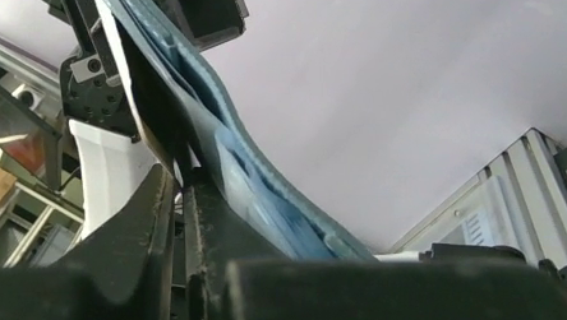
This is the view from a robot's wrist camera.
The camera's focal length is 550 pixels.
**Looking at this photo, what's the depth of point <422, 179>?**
789 mm

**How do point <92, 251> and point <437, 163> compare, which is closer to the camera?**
point <92, 251>

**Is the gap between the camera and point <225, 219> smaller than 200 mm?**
yes

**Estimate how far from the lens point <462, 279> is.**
37 mm

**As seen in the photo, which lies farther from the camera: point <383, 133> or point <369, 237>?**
point <369, 237>

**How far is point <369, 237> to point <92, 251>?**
805 mm

